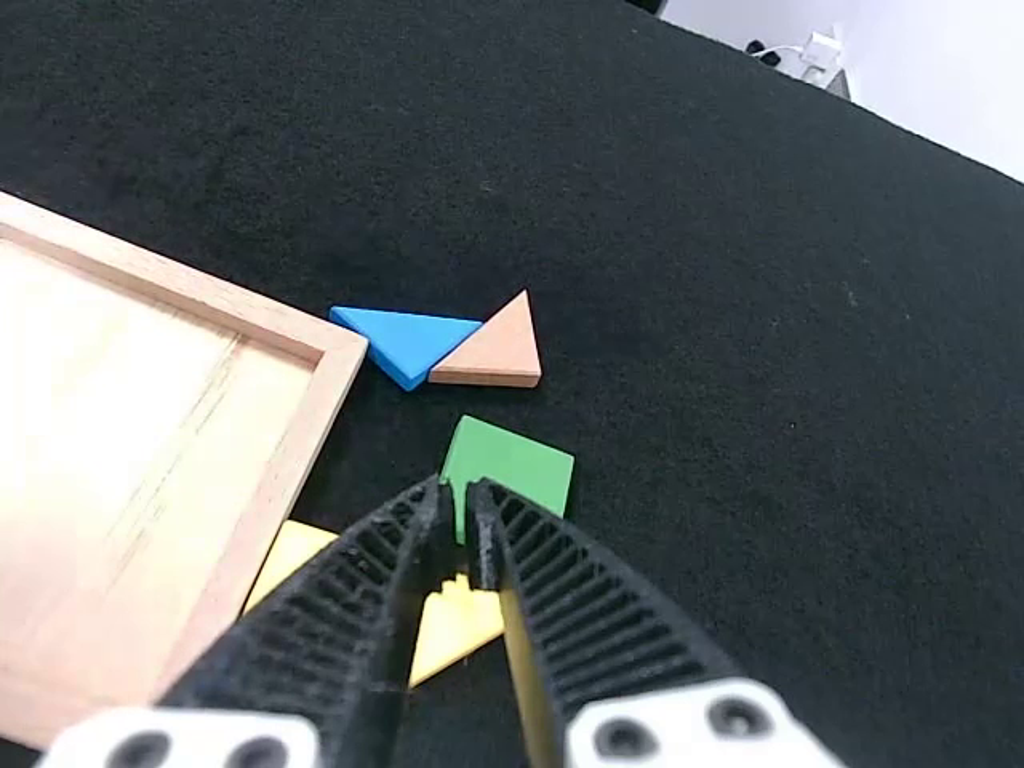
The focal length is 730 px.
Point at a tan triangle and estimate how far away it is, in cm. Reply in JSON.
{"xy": [496, 356], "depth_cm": 21.5}
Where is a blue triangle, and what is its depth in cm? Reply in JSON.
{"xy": [399, 338], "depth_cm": 20.9}
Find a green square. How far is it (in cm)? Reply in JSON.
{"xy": [514, 463], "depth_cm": 19.6}
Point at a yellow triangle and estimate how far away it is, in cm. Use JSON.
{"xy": [450, 624], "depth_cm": 17.8}
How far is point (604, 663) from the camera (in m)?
0.090
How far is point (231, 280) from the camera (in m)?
0.211
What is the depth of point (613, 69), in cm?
31.8
